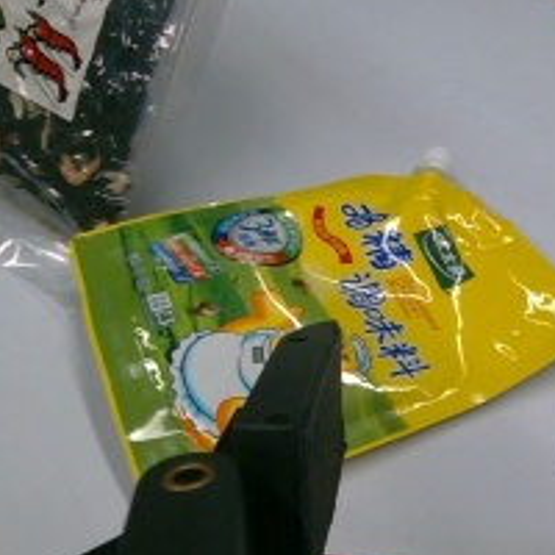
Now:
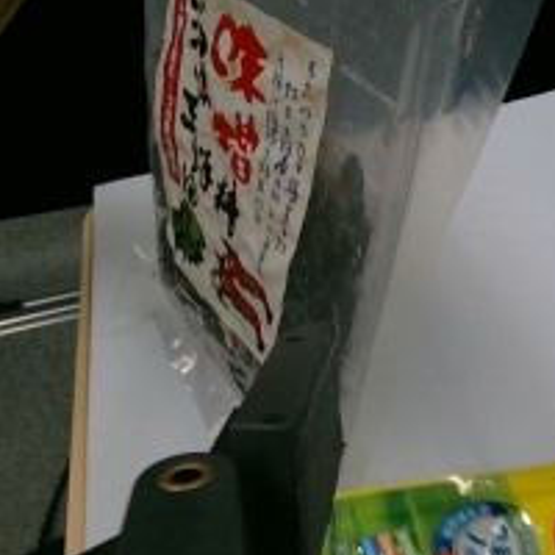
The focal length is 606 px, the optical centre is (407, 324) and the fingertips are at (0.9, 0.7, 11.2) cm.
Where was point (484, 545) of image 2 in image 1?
[254, 230]
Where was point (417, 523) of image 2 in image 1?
[197, 228]
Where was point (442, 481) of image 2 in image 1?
[218, 205]
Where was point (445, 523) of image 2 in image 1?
[221, 224]
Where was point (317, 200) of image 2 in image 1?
out of view
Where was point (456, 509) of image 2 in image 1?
[230, 216]
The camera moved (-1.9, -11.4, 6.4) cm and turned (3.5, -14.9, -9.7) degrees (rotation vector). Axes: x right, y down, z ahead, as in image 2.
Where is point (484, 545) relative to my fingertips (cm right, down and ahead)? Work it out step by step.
In image 1: (254, 230)
Lens distortion: small
With the camera's turn undone = (254, 230) rotated by (-3.5, 14.9, 9.7) degrees = (429, 259)
Parallax in y = 259 - 545 = -286 px
Pixels from centre = 259 - 324 = -65 px
Depth = (focal length · move down - pixels from centre · move ahead) / parallax = (606 · (-11.4) - (-65) · 6.4) / (-286) = (-6908.4 - (-416)) / (-286) = -6492.4 / (-286) = 22.7 cm
Right of the camera = (x - centre x) · depth / focal length = (484 - 407) · 22.7 / 606 = 2.9 cm
Down from the camera = (y - centre y) · depth / focal length = (545 - 324) · 22.7 / 606 = 8.3 cm
Offset = (right, down, depth) - fingertips = (2.9, 8.3, 22.7) - (0.9, 0.7, 11.2) = (2.0, 7.6, 11.5) cm
Between the fingers? no
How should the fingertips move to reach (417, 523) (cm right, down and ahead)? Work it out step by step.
In image 1: (197, 228)
Lens distortion: small
With the camera's turn undone = (197, 228) rotated by (-3.5, 14.9, 9.7) degrees = (377, 250)
Parallax in y = 250 - 523 = -273 px
Pixels from centre = 250 - 324 = -74 px
Depth = (focal length · move down - pixels from centre · move ahead) / parallax = (606 · (-11.4) - (-74) · 6.4) / (-273) = (-6908.4 - (-473.6)) / (-273) = -6434.8 / (-273) = 23.6 cm
Right of the camera = (x - centre x) · depth / focal length = (417 - 407) · 23.6 / 606 = 0.4 cm
Down from the camera = (y - centre y) · depth / focal length = (523 - 324) · 23.6 / 606 = 7.7 cm
Offset = (right, down, depth) - fingertips = (0.4, 7.7, 23.6) - (0.9, 0.7, 11.2) = (-0.5, 7.0, 12.4) cm
Between the fingers? no
